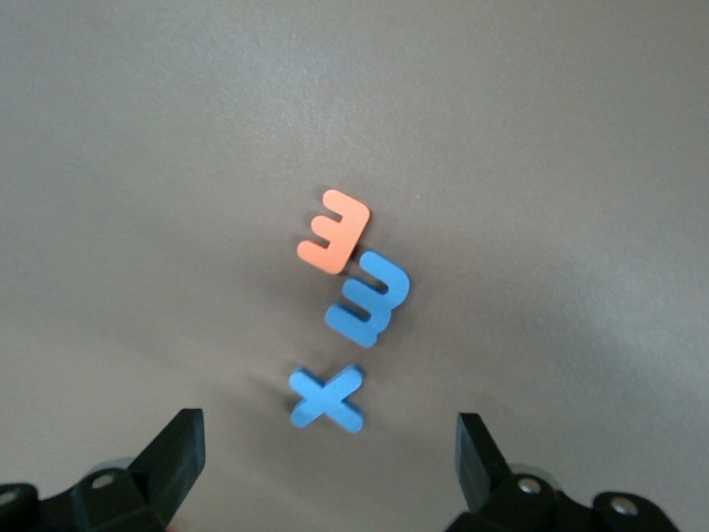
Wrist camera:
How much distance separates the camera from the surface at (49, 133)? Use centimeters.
That's 18.4 centimeters.

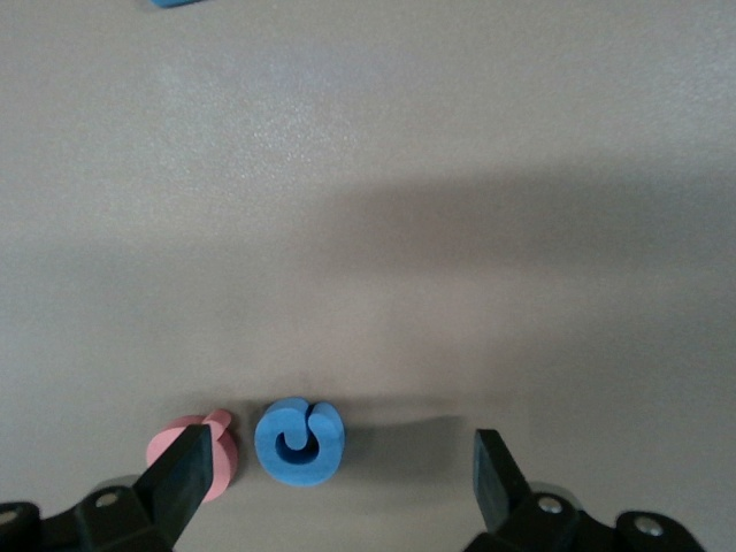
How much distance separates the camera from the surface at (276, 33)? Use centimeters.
That's 13.6 centimeters.

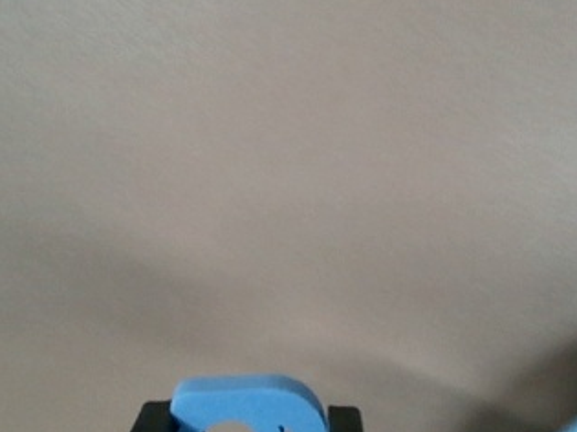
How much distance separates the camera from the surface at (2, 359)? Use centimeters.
That's 23.2 centimeters.

